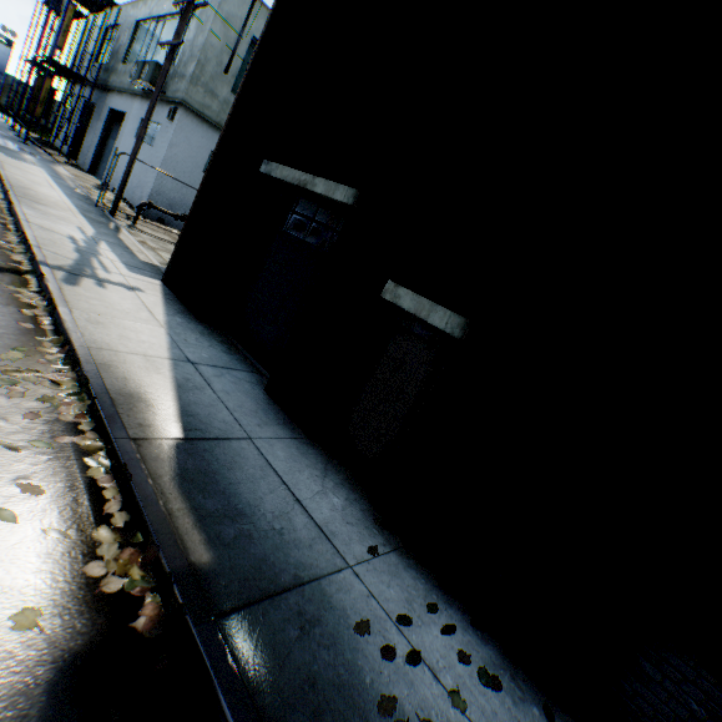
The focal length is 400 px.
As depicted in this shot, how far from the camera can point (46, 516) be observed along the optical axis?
280 centimetres

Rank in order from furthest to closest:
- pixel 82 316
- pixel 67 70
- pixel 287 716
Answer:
pixel 67 70, pixel 82 316, pixel 287 716

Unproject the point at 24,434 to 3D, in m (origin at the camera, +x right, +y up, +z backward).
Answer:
(-2.87, -0.62, -3.36)

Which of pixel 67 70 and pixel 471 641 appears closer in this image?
pixel 471 641

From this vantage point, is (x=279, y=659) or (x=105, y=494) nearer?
(x=279, y=659)

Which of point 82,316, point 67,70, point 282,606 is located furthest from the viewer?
point 67,70

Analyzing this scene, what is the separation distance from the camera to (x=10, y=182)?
1089cm

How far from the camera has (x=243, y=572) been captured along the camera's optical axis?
2.95 metres

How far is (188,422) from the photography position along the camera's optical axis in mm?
4378

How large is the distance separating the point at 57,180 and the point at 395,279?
683 inches

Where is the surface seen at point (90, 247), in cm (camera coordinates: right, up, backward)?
(-611, 257, -880)

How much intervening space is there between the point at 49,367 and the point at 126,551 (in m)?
2.71

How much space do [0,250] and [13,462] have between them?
227 inches

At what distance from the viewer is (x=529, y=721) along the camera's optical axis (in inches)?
119

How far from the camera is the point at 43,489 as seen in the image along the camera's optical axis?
9.71ft

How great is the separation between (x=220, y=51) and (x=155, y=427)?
17.8m

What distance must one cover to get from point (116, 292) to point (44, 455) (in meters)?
4.57

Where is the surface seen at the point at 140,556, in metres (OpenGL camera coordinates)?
(-1.56, -1.37, -2.83)

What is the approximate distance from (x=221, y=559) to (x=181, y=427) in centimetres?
171

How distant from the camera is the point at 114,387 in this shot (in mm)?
4282

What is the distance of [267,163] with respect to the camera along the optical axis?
7.01m

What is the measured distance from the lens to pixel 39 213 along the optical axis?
9321 mm

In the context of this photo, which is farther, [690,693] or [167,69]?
[167,69]
